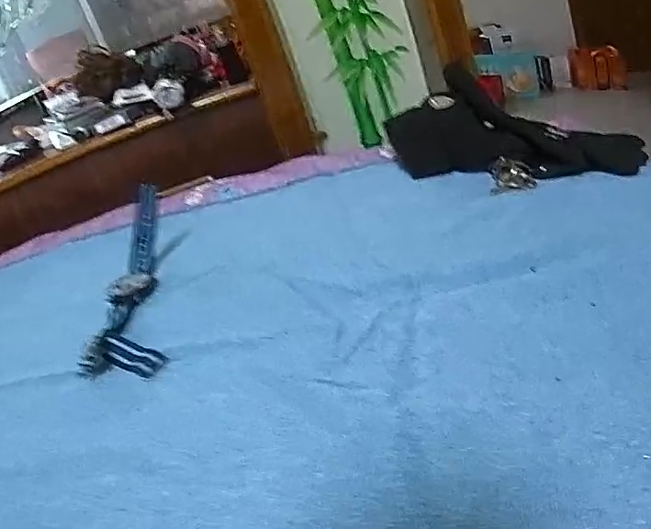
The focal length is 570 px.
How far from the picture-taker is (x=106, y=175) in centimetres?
76.0

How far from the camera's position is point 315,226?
494 mm

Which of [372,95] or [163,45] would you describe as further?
[372,95]

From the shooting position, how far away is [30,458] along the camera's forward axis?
29.5 cm

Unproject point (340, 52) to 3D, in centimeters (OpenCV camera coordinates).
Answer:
(3.8, -34.8, 87.9)

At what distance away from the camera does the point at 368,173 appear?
586 mm

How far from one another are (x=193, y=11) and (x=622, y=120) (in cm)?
297.7

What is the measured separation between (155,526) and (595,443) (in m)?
0.212

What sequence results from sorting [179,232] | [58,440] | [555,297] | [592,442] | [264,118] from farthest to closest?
[264,118] → [179,232] → [555,297] → [58,440] → [592,442]

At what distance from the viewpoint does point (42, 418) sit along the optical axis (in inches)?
13.00

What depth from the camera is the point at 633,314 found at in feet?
0.999

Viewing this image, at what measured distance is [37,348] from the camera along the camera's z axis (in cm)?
41.8

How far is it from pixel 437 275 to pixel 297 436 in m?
0.162

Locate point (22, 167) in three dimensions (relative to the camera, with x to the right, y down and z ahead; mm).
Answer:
(-446, -173, 773)

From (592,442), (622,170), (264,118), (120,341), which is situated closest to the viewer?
(592,442)

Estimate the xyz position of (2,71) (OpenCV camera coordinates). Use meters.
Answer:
(-0.525, -0.379, 0.839)

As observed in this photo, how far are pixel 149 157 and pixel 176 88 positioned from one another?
0.400ft

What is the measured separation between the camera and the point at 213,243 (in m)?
0.508

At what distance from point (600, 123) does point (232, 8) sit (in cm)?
289.3

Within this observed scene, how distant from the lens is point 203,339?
14.61 inches

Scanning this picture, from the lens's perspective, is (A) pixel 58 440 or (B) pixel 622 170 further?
(B) pixel 622 170

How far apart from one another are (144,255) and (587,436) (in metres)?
0.387

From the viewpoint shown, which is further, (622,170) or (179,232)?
(179,232)
